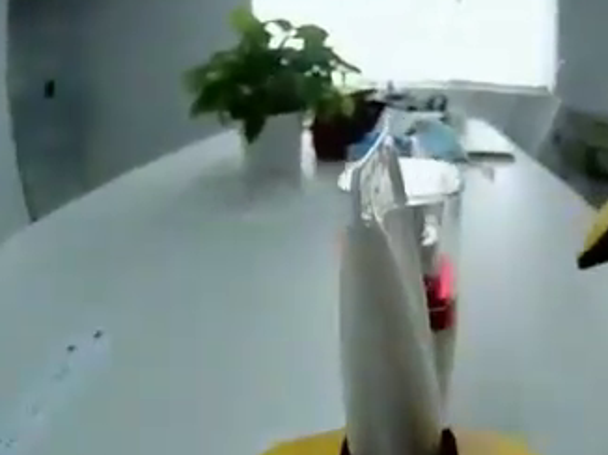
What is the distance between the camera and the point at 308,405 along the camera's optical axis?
9.65 inches

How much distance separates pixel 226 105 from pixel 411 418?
31.08 inches

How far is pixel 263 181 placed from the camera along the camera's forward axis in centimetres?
80.3

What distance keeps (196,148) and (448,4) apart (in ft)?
5.093

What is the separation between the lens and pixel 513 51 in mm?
1835

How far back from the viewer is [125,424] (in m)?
0.240

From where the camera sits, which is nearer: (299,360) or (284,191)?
(299,360)

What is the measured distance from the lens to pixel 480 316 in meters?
0.308

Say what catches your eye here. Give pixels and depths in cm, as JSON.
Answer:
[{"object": "tube", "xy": [390, 345], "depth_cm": 7.6}]

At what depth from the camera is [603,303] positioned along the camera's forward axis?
11.44 inches

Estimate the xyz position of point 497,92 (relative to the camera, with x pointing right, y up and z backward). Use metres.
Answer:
(1.001, 0.756, -1.864)

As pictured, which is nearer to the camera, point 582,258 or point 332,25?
point 582,258

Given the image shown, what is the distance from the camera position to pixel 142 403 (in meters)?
0.258

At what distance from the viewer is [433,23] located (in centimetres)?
190.1

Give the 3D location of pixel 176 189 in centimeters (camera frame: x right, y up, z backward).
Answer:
(-28.7, 8.7, -84.9)

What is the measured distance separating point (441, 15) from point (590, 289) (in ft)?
6.702

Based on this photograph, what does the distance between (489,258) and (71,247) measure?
0.641m
